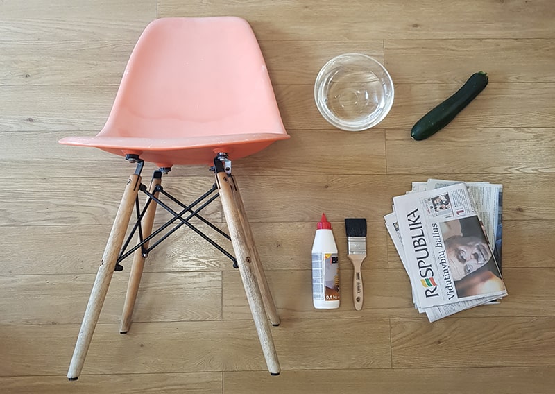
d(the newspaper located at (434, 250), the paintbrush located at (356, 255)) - 0.2 m
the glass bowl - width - 0.2 m
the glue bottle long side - 0.2 m
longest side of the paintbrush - 0.2 m
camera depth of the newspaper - 1.6 m
